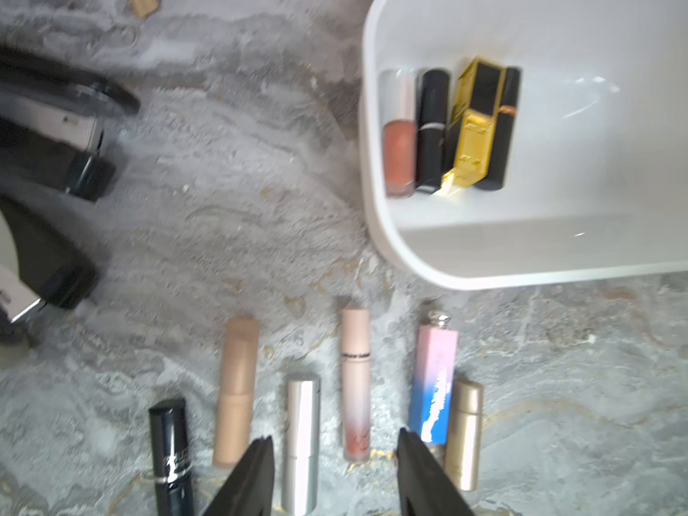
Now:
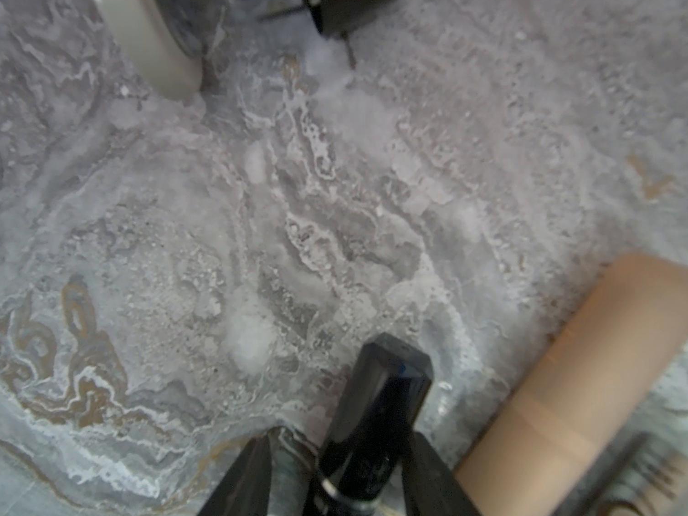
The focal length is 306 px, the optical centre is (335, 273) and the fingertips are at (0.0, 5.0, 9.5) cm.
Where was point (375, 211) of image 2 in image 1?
[134, 352]
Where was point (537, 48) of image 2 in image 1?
[166, 263]
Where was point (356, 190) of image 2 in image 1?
[122, 348]
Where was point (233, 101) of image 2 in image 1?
[48, 344]
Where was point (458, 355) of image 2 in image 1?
[202, 389]
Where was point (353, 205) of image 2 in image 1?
[123, 356]
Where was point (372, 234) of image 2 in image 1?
[138, 362]
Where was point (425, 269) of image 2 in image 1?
[168, 363]
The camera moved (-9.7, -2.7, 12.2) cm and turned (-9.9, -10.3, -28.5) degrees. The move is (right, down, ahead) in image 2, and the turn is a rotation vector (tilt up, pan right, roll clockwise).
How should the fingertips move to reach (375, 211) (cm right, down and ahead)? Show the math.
Same point in image 1: (134, 352)
Lens distortion: small
Corrected for the turn = (134, 352) rotated by (9.9, 10.3, 28.5) degrees = (204, 213)
Disparity in x = 204 - 375 = -171 px
Pixels from centre = 204 - 335 = -131 px
Depth = (focal length * move right - pixels from centre * move ahead) / disparity = (306 * (-9.7) - (-131) * 12.2) / (-171) = (-2968.2 - (-1598.2)) / (-171) = -1370 / (-171) = 8.0 cm
Right of the camera = (x - centre x) * depth / focal length = (375 - 335) * 8.0 / 306 = 1.0 cm
Down from the camera = (y - centre y) * depth / focal length = (211 - 273) * 8.0 / 306 = -1.6 cm
Offset = (right, down, depth) - fingertips = (1.0, -1.6, 8.0) - (0.0, 5.0, 9.5) = (1.0, -6.6, -1.5) cm
Between the fingers? no
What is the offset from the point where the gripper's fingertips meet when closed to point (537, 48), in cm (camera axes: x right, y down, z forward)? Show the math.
Same point in image 1: (166, 263)
Lens distortion: small
Corrected for the turn = (166, 263) rotated by (9.9, 10.3, 28.5) degrees = (261, 149)
Disparity in x = 261 - 537 = -276 px
Pixels from centre = 261 - 335 = -74 px
Depth = (focal length * move right - pixels from centre * move ahead) / disparity = (306 * (-9.7) - (-74) * 12.2) / (-276) = (-2968.2 - (-902.8)) / (-276) = -2065.4 / (-276) = 7.5 cm
Right of the camera: about 5.0 cm
Down from the camera: about -5.2 cm
Offset = (right, down, depth) - fingertips = (5.0, -5.2, 7.5) - (0.0, 5.0, 9.5) = (5.0, -10.2, -2.0) cm
Between the fingers? no
